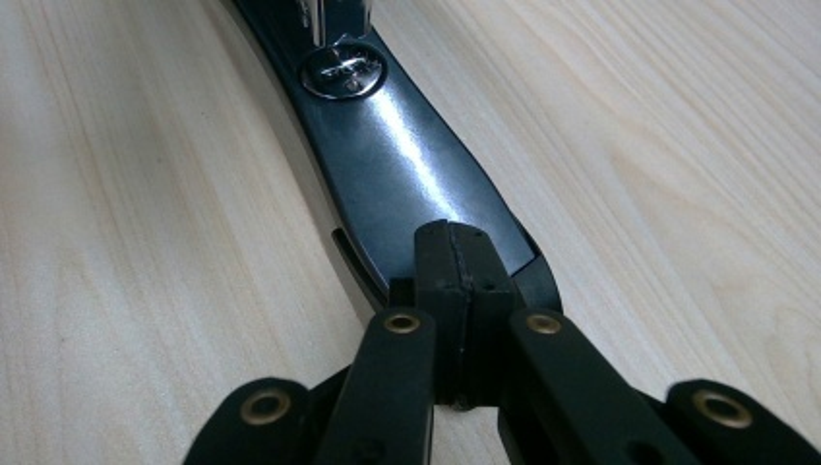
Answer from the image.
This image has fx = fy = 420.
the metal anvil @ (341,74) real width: 28 mm
